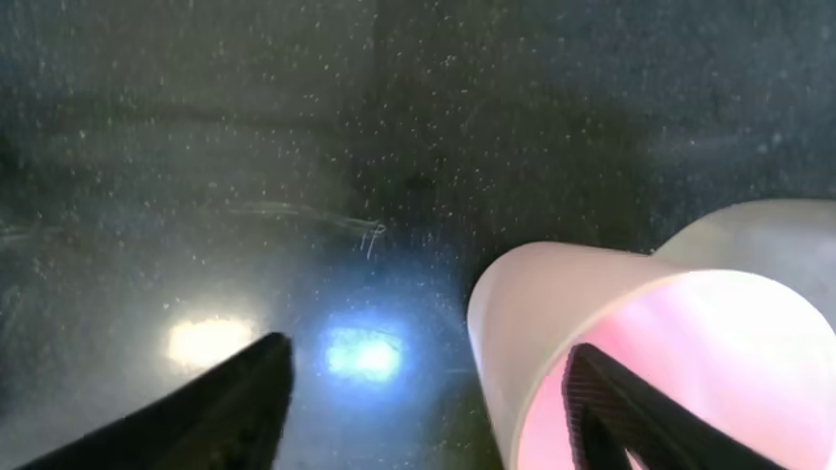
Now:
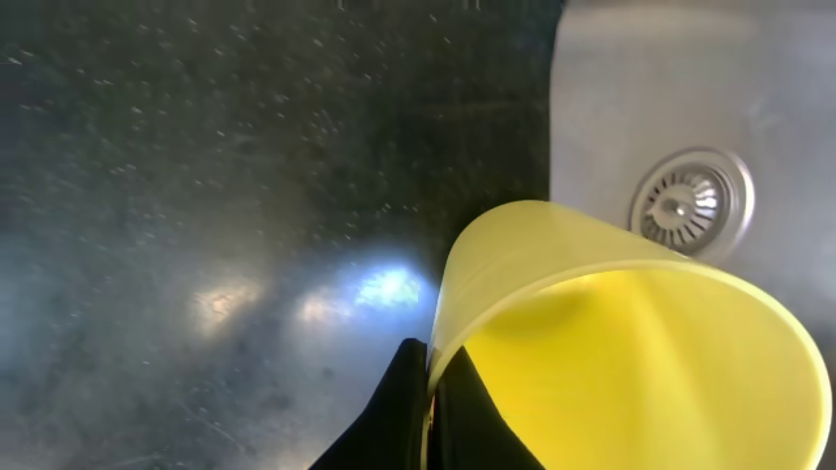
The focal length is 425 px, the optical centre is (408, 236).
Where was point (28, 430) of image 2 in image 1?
out of view
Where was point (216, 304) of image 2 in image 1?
out of view
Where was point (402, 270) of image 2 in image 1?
out of view
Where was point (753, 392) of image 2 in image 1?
out of view
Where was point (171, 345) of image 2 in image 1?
out of view
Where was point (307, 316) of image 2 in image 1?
out of view
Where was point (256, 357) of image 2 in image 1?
out of view
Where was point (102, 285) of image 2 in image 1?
out of view
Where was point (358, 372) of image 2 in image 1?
out of view
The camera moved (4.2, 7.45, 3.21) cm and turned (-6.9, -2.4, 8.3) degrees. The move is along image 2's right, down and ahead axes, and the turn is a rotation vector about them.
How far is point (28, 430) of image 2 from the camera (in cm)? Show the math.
In image 1: out of view, so can't triangulate
Estimated depth ≈ 15.6 cm
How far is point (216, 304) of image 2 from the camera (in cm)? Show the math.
In image 1: out of view, so can't triangulate
Estimated depth ≈ 15.6 cm
